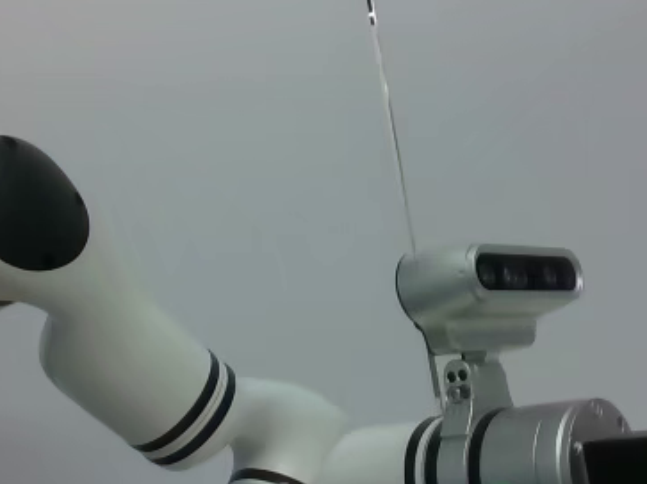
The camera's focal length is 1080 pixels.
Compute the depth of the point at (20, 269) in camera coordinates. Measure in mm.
Looks like 463 mm.
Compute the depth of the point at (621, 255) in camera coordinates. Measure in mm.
Looks like 849 mm.
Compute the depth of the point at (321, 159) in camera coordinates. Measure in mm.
Looks like 837 mm.
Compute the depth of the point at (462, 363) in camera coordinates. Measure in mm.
Looks like 544 mm.
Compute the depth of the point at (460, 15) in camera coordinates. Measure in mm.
Looks like 846 mm.
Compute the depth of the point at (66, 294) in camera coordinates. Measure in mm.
Looks like 486 mm.
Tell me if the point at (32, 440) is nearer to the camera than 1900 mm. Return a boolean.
True
